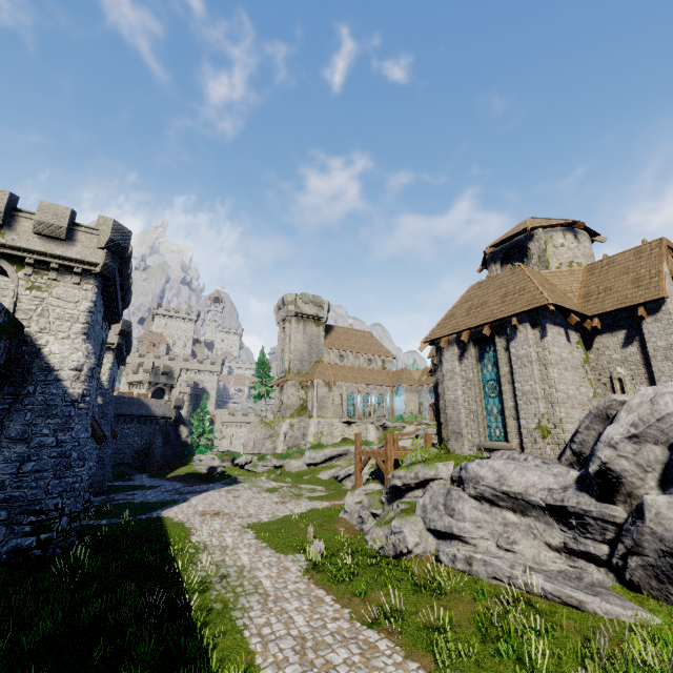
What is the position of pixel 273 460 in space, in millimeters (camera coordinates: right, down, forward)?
(-7385, 14584, 39719)

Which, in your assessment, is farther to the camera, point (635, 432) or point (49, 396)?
point (49, 396)

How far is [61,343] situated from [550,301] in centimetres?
2286

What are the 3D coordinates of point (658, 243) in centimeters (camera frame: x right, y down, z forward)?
(1372, -396, 1432)

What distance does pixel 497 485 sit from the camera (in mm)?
11234

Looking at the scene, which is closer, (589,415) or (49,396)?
(589,415)

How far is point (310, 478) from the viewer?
35969mm

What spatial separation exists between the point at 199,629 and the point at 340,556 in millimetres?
5965

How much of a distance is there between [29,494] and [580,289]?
87.7ft

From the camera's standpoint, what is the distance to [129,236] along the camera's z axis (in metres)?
20.1

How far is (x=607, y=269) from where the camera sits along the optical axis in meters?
15.5

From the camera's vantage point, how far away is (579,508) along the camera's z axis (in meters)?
9.59

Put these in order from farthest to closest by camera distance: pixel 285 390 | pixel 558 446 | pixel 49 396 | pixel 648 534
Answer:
pixel 285 390 > pixel 49 396 > pixel 558 446 > pixel 648 534

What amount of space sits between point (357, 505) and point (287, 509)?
657cm

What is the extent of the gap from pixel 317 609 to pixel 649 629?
822 cm

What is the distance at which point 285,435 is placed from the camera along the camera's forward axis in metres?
48.2

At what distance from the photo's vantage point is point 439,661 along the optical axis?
746 centimetres

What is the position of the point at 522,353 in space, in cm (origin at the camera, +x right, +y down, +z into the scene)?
(776, 73, 1408)

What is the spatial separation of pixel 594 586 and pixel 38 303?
25.2 metres

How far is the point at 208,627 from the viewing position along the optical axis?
913 cm

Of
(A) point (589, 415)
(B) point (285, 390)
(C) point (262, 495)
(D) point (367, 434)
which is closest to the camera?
(A) point (589, 415)

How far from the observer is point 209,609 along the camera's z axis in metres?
10.1

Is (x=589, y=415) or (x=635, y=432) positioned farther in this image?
(x=589, y=415)
